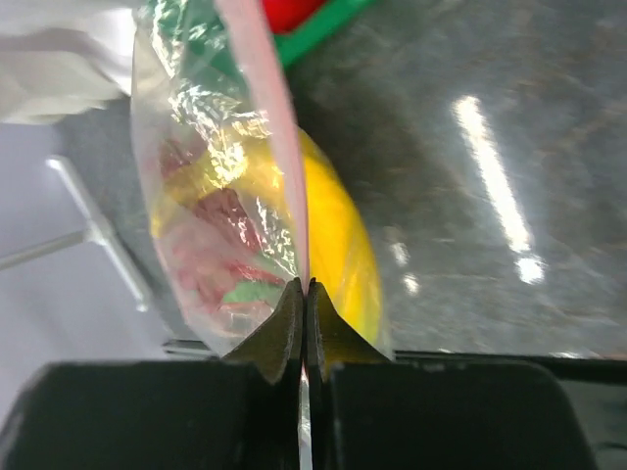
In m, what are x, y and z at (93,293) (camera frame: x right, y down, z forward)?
(-0.450, 0.118, 0.783)

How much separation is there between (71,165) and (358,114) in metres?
0.690

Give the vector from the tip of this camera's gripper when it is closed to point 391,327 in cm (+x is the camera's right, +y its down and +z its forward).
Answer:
(7.8, 6.7, 21.7)

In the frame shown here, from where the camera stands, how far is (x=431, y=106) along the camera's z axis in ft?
0.832

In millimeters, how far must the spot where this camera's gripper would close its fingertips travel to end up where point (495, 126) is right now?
168

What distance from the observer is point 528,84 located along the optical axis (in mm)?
214

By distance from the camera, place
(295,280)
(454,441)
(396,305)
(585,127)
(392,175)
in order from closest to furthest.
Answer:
(454,441) < (295,280) < (585,127) < (392,175) < (396,305)

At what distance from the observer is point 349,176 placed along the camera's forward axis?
1.056 ft

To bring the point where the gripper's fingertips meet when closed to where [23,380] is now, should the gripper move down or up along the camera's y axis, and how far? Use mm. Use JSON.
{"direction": "down", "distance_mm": 241}

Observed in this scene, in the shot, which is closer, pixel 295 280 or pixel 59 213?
pixel 295 280

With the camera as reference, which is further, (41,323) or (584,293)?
(41,323)

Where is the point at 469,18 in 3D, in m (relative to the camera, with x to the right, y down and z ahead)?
(0.091, -0.125, 0.218)

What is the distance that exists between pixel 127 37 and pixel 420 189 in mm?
304

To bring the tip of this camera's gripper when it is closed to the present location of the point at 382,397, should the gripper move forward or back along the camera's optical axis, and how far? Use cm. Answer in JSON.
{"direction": "back", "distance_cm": 11.7}

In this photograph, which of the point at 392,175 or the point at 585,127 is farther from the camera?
the point at 392,175

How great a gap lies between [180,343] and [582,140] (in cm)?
75.7

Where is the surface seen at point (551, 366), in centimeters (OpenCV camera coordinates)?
(17.7, 9.7, 28.0)

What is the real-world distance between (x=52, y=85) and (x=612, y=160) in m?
0.466

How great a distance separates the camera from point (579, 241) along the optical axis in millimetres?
231

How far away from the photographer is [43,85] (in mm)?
370

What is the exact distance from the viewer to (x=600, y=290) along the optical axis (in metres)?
0.235

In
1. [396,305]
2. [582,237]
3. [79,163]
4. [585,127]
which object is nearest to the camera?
[585,127]

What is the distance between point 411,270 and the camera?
32.1 centimetres

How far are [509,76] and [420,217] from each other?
11.4cm

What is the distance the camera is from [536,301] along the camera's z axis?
263 mm

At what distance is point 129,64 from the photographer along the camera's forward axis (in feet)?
1.357
